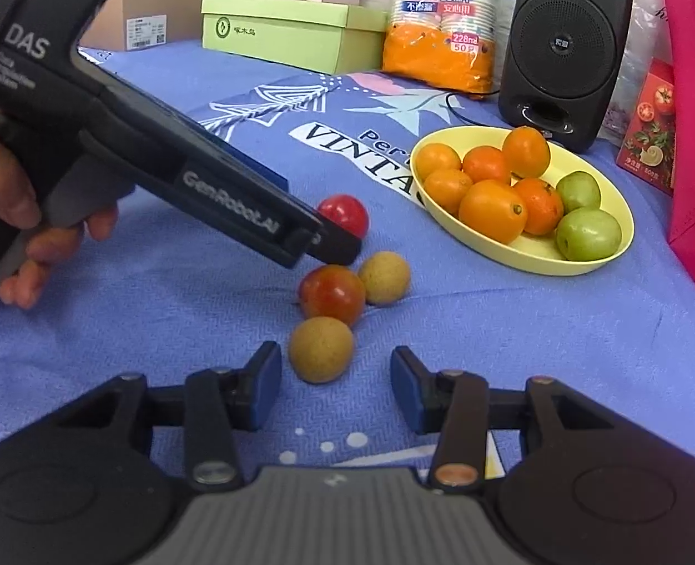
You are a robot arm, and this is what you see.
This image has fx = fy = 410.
Along the camera's viewing axis, the shallow yellow plate at (524, 252) is 22.0 cm out.
Measured from the camera, the tan round fruit at (321, 349) is 14.8 cm away.
From the shallow yellow plate at (524, 252) to the tan round fruit at (321, 349) it is 13.7 cm.
From where the picture was taken, the spot at (97, 25) is about 55.4 cm away.
The estimated distance from the spot at (563, 404) to the spot at (92, 112) is 14.2 cm.
Out of the spot at (92, 112) and the spot at (498, 221), the one further from the camera is the spot at (498, 221).
